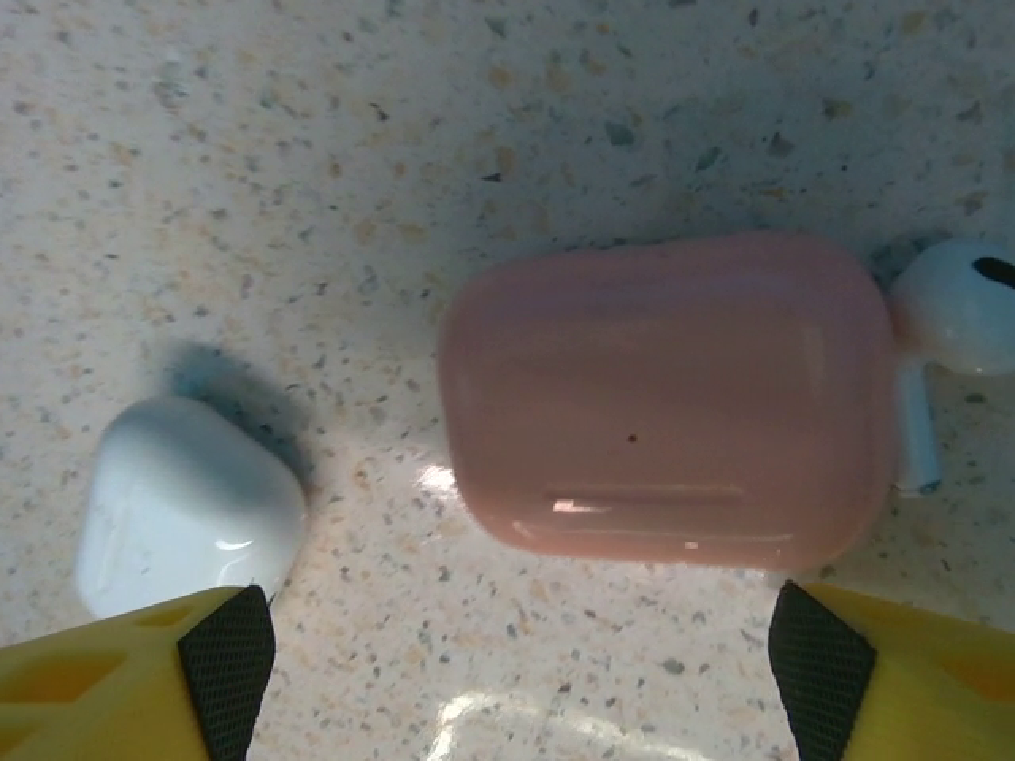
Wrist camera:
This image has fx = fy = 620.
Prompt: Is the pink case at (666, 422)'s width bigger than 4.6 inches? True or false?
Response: false

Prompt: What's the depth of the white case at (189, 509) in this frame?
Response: 4 inches

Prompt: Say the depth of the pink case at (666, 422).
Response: 3 inches

